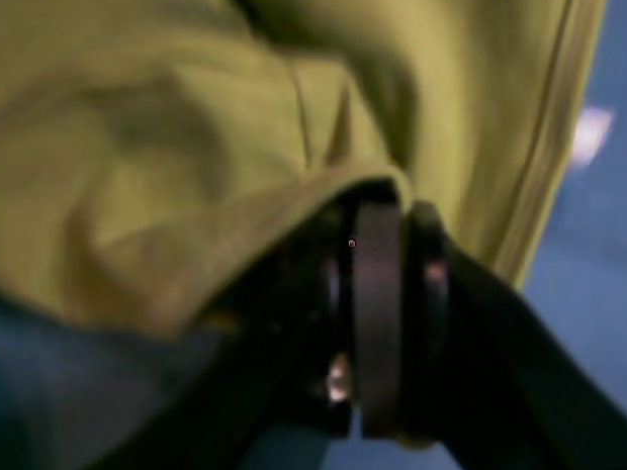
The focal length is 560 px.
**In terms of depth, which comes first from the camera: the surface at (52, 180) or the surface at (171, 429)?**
surface at (171, 429)

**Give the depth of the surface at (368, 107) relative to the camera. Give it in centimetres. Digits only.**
14.7

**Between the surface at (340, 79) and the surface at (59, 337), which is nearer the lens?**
surface at (340, 79)

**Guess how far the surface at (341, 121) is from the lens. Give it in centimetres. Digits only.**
14.6

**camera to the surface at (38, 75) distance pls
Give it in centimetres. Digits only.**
16.1

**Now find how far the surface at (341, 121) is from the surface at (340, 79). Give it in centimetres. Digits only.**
1.1

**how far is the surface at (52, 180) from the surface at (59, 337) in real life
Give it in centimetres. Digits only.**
6.9

